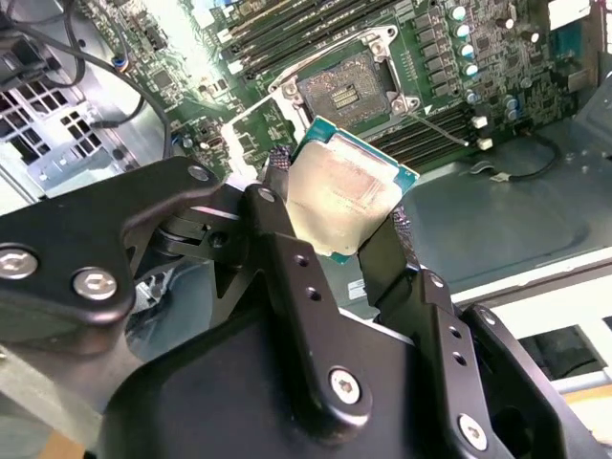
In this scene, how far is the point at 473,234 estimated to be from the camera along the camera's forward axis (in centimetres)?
25.4

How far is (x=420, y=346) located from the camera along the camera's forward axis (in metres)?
0.092

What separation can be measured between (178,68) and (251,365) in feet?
0.911

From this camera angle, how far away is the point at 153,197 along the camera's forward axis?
0.283 ft

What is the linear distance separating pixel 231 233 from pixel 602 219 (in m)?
0.219

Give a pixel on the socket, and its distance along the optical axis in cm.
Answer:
(343,88), 28.9 cm

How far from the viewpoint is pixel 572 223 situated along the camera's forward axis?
0.223 meters

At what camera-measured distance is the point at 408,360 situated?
8.6 centimetres

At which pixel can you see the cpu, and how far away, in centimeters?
[349,186], 14.0 centimeters

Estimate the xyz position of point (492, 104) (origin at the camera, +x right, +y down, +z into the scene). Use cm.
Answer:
(14.7, -9.6, 29.4)

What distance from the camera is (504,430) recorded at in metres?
0.091

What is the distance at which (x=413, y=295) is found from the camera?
0.376ft

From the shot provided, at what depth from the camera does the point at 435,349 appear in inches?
3.34

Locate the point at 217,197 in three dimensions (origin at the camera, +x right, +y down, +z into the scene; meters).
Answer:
(-0.025, -0.009, 0.108)

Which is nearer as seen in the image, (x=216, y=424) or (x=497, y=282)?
(x=216, y=424)

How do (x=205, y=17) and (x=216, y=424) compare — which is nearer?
(x=216, y=424)

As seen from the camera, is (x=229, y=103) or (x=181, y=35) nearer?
(x=181, y=35)

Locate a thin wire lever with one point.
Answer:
(435,125)

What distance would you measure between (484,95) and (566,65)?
5.6 centimetres

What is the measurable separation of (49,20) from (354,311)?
29.1cm
